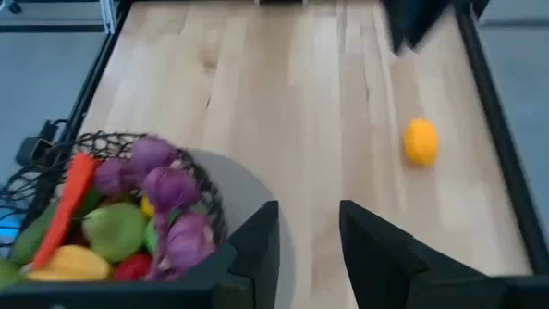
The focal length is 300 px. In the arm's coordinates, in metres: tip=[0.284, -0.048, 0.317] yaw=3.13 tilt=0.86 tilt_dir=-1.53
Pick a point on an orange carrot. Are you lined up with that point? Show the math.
Orange carrot: pixel (82, 166)
Spot straight below the gripper: (299, 297)
Error right in the image ≈ -0.274 m
Error up in the image ≈ 0.145 m
Image right, in the arm's axes = (cos(yaw), sin(yaw)) = (cos(3.13), sin(3.13)) = (-1.000, 0.012)
Image up, in the arm's axes = (-sin(yaw), cos(yaw)) = (-0.012, -1.000)
Move = error right × image right + error up × image up = -0.274 × (-1.000, 0.012) + 0.145 × (-0.012, -1.000) = (0.272, -0.148) m
Goal = tip + move = (0.284, -0.048) + (0.272, -0.148) = (0.556, -0.196) m
Length of the move = √(0.272² + (-0.148)²) = 0.310 m
Lined up (within 0.02 m)? 0.310 ≥ 0.02, so no
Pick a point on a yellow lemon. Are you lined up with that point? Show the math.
Yellow lemon: pixel (420, 139)
Spot straight below the gripper: (299, 297)
Error right in the image ≈ 0.189 m
Error up in the image ≈ 0.216 m
Image right, in the arm's axes = (cos(yaw), sin(yaw)) = (cos(3.13), sin(3.13)) = (-1.000, 0.012)
Image up, in the arm's axes = (-sin(yaw), cos(yaw)) = (-0.012, -1.000)
Move = error right × image right + error up × image up = 0.189 × (-1.000, 0.012) + 0.216 × (-0.012, -1.000) = (-0.192, -0.214) m
Goal = tip + move = (0.284, -0.048) + (-0.192, -0.214) = (0.092, -0.262) m
Length of the move = √((-0.192)² + (-0.214)²) = 0.288 m
Lined up (within 0.02 m)? 0.288 ≥ 0.02, so no
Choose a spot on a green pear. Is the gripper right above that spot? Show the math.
Green pear: pixel (114, 225)
Spot straight below the gripper: (299, 297)
Error right in the image ≈ -0.225 m
Error up in the image ≈ 0.073 m
Image right, in the arm's axes = (cos(yaw), sin(yaw)) = (cos(3.13), sin(3.13)) = (-1.000, 0.012)
Image up, in the arm's axes = (-sin(yaw), cos(yaw)) = (-0.012, -1.000)
Move = error right × image right + error up × image up = -0.225 × (-1.000, 0.012) + 0.073 × (-0.012, -1.000) = (0.224, -0.076) m
Goal = tip + move = (0.284, -0.048) + (0.224, -0.076) = (0.508, -0.124) m
Length of the move = √(0.224² + (-0.076)²) = 0.237 m
Lined up (within 0.02 m)? 0.237 ≥ 0.02, so no
